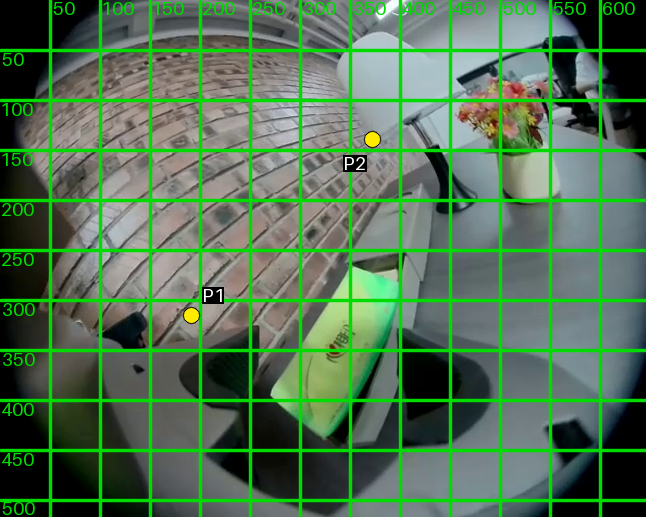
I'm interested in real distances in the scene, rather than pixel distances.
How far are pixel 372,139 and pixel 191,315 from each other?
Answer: 0.480 meters
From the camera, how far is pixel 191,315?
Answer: 0.221 meters
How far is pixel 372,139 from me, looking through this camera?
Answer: 0.244 meters
